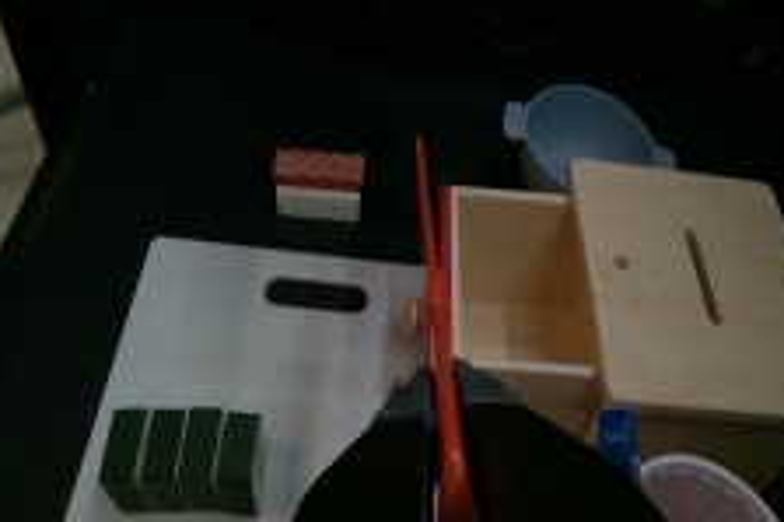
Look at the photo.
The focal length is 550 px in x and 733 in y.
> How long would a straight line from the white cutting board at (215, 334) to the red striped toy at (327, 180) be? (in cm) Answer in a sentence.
Measured point to point, the white cutting board at (215, 334) and the red striped toy at (327, 180) are 13.0 cm apart.
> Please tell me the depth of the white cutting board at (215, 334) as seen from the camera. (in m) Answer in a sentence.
Relative to the camera, the white cutting board at (215, 334) sits at a depth of 0.401 m.
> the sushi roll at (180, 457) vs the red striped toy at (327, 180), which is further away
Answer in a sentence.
For the sushi roll at (180, 457) versus the red striped toy at (327, 180), the deeper object is the red striped toy.
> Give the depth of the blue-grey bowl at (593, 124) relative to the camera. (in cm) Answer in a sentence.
The blue-grey bowl at (593, 124) appears at a camera distance of 50.6 cm.
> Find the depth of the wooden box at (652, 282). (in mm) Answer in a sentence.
From the viewpoint of this photo, the wooden box at (652, 282) is 312 mm away.
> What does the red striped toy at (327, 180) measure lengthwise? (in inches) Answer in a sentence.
The longest visible dimension of the red striped toy at (327, 180) is 2.7 in.
